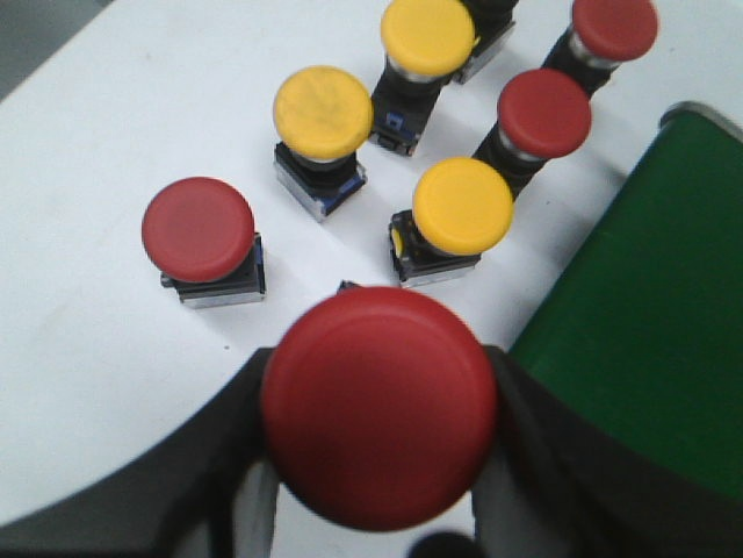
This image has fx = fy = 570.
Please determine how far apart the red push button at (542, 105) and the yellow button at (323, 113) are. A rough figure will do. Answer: About 0.09 m, straight-line.
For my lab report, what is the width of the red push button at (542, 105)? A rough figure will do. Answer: Close to 0.04 m.
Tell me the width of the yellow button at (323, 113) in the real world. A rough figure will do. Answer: Approximately 0.04 m.
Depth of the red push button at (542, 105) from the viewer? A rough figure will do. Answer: Depth: 0.23 m.
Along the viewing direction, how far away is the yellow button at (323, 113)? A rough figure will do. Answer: Depth: 0.22 m.
